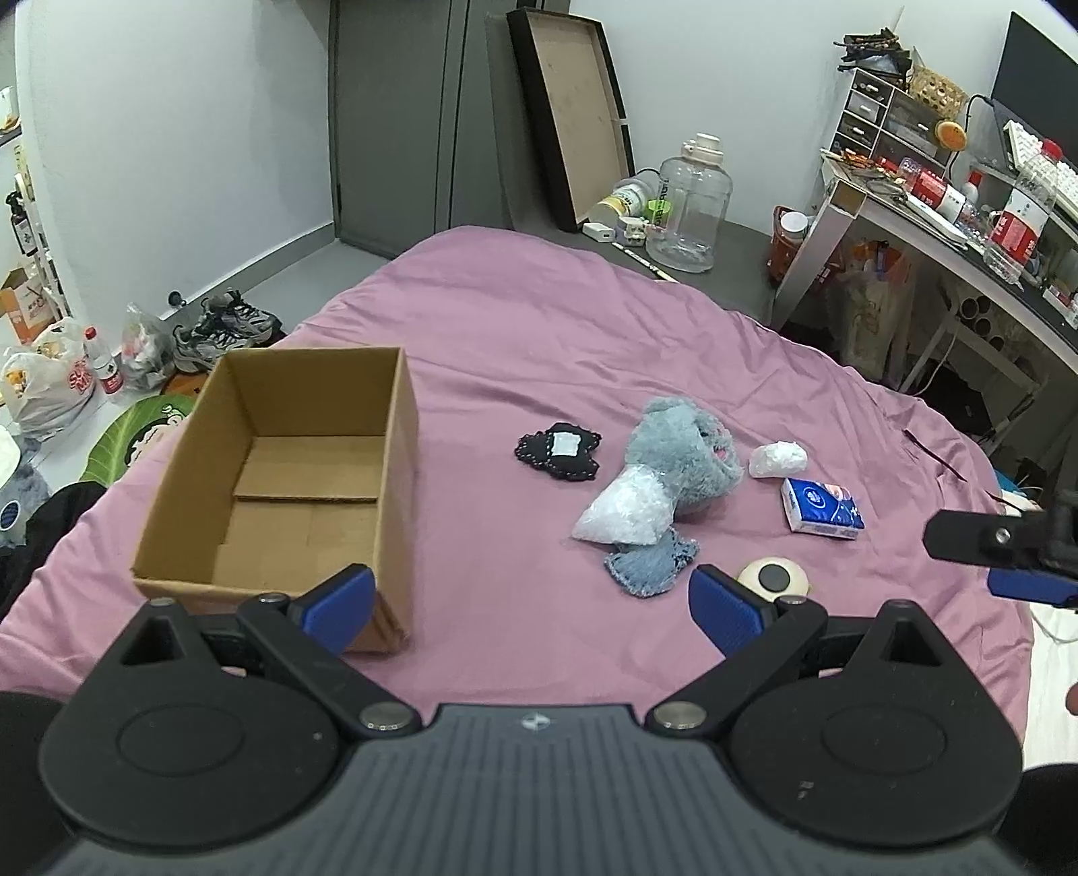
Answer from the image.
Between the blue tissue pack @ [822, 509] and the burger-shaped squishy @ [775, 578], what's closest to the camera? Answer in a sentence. Pretty sure it's the burger-shaped squishy.
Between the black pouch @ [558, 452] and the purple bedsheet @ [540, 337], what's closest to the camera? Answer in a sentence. Pretty sure it's the black pouch.
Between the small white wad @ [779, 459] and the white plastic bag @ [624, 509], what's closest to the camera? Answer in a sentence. Pretty sure it's the white plastic bag.
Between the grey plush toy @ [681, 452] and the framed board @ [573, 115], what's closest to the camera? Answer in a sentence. Pretty sure it's the grey plush toy.
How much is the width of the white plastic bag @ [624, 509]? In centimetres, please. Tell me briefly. Around 5.9 cm across.
